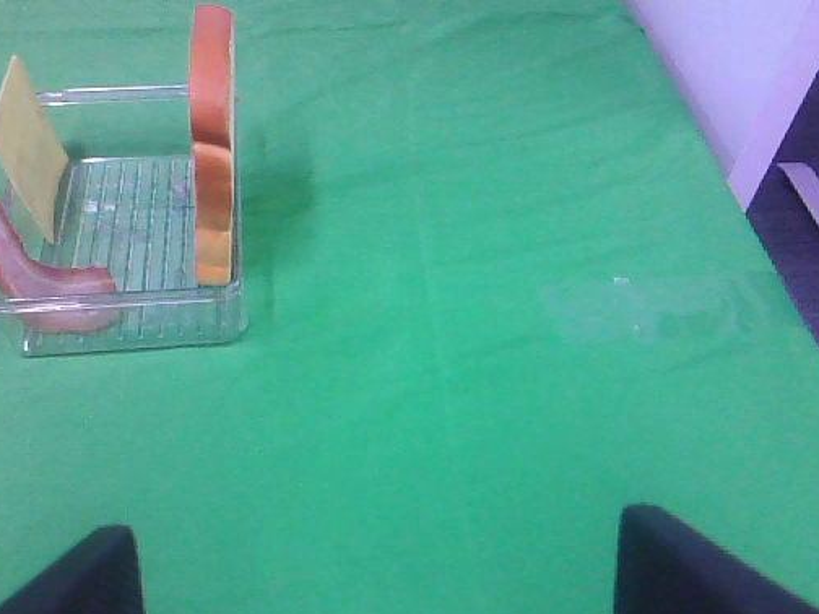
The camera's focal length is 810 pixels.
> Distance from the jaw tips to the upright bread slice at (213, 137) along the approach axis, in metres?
0.320 metres
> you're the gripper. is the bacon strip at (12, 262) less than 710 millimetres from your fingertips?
yes
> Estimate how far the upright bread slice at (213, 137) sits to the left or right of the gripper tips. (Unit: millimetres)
left: 70 millimetres
